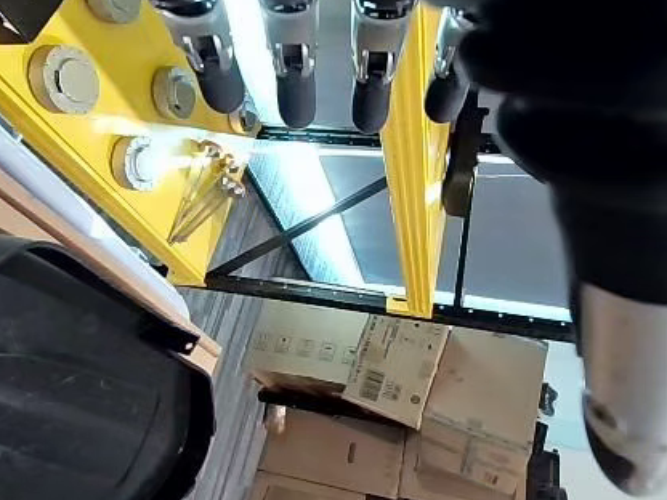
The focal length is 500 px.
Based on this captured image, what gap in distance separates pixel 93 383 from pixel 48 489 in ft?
0.201

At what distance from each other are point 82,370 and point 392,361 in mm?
1370

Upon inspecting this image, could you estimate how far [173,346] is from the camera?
0.330 metres

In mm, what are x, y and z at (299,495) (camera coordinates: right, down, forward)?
(-129, 911, 1839)

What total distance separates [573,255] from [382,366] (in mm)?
1509

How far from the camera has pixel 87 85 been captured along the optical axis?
0.708 meters

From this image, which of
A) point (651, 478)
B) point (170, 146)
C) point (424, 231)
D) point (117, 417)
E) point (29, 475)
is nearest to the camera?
point (651, 478)

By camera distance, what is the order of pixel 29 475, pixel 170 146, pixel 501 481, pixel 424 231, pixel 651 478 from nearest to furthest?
1. pixel 651 478
2. pixel 29 475
3. pixel 424 231
4. pixel 170 146
5. pixel 501 481

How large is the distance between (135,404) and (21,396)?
0.287 feet

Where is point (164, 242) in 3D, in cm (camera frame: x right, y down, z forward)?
(-32.4, -1.4, 94.8)

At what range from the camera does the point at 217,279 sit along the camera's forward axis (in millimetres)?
1137

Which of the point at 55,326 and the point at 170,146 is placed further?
the point at 170,146

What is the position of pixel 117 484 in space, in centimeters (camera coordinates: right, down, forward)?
(-14.7, 16.0, 33.8)

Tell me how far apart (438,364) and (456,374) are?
0.067 meters

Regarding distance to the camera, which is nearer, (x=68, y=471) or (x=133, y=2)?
(x=68, y=471)

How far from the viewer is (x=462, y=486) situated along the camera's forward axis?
1818 mm

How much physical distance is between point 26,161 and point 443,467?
5.715 ft

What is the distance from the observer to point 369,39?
170mm

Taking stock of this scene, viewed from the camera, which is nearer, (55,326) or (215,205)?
(55,326)

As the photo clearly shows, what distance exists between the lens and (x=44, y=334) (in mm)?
278

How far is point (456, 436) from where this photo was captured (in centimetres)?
156.4

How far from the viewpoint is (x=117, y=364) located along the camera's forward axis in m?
0.327

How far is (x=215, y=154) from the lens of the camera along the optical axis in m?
1.070
